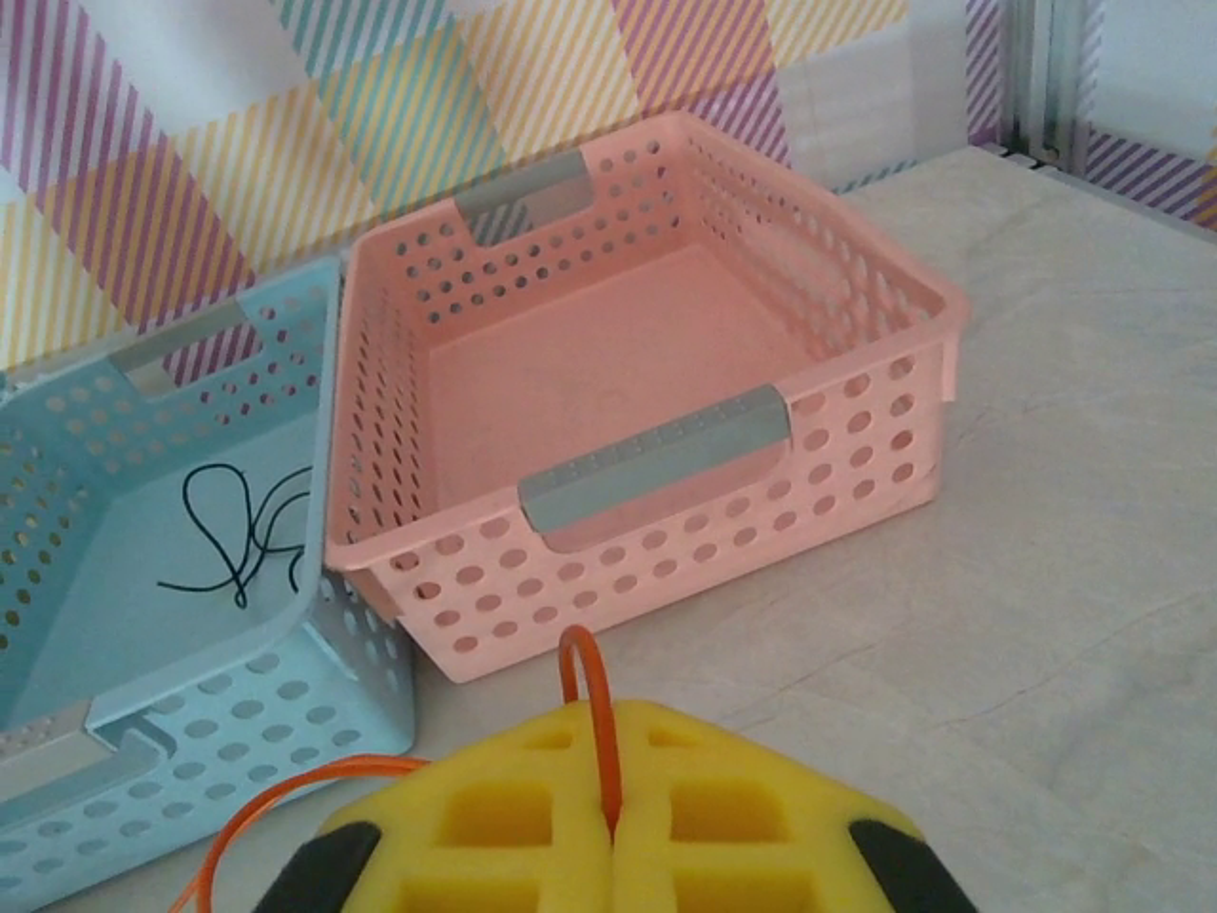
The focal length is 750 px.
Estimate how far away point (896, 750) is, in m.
0.210
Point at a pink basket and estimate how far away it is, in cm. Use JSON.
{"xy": [618, 407], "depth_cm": 37.0}
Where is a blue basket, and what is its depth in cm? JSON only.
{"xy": [158, 704], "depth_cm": 20.2}
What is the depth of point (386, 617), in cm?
23.9
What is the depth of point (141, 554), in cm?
40.4
